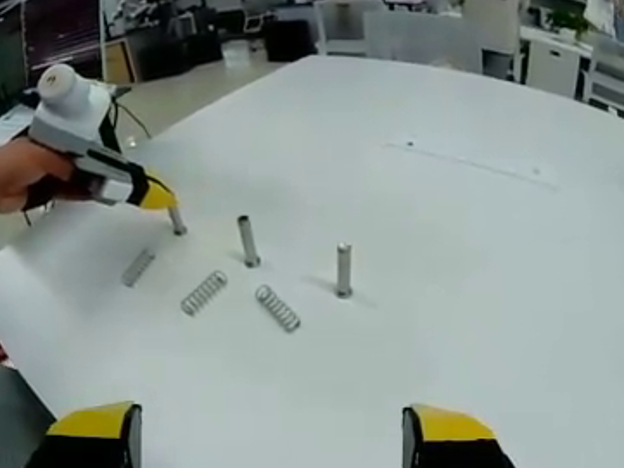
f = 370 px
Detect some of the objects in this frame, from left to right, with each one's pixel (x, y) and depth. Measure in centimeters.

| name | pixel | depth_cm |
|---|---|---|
| metal spring | [146, 258] | 41.4 |
| metal spring | [203, 294] | 36.0 |
| metal cylindrical peg | [251, 258] | 37.5 |
| metal spring | [267, 296] | 34.0 |
| metal cylindrical peg | [343, 289] | 32.9 |
| white office chair | [391, 35] | 108.2 |

